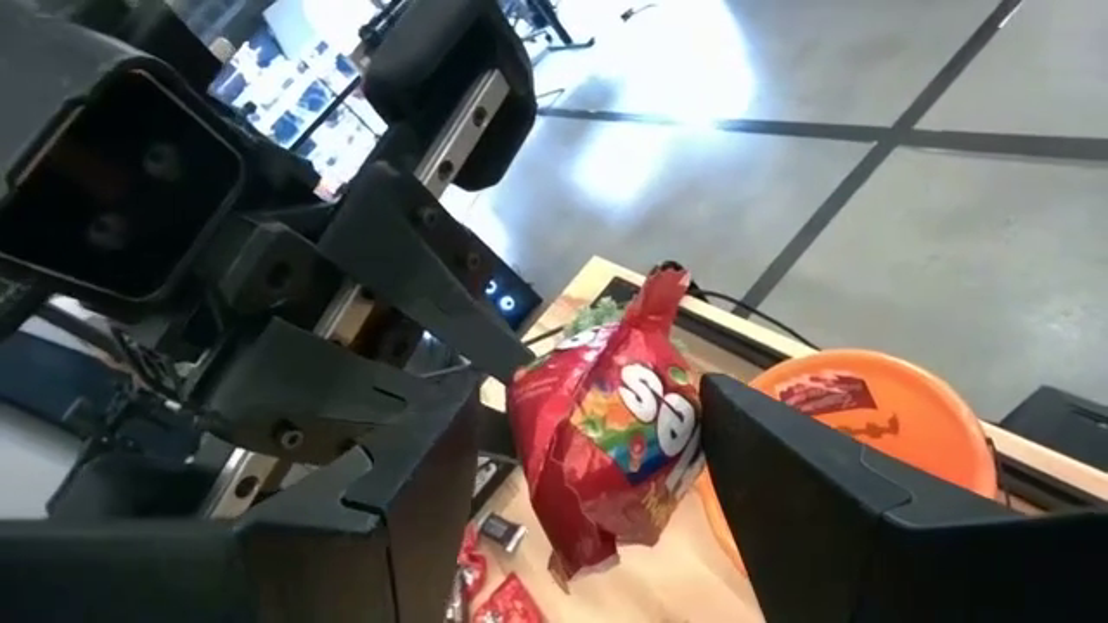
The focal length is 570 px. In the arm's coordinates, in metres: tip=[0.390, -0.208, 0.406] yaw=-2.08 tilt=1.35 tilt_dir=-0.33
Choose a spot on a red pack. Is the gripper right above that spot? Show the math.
Red pack: at (601, 398)
Where the gripper would land: (605, 403)
Gap right in the picture ≈ 0.002 m
Gap up in the picture ≈ -0.005 m
Picture right, in the arm's axes = (cos(yaw), sin(yaw)) = (cos(-2.08), sin(-2.08)) = (-0.487, -0.873)
Picture up, in the arm's axes = (-sin(yaw), cos(yaw)) = (0.873, -0.487)
Move = gap right * picture right + gap up * picture up = 0.002 * (-0.487, -0.873) + (-0.005) * (0.873, -0.487) = (-0.005, 0.001) m
Goal = tip + move = (0.390, -0.208) + (-0.005, 0.001) = (0.385, -0.207) m
Distance to move = sqrt((-0.005)^2 + 0.001^2) = 0.005 m
Lined up (within 0.02 m)? 0.005 < 0.02, so yes
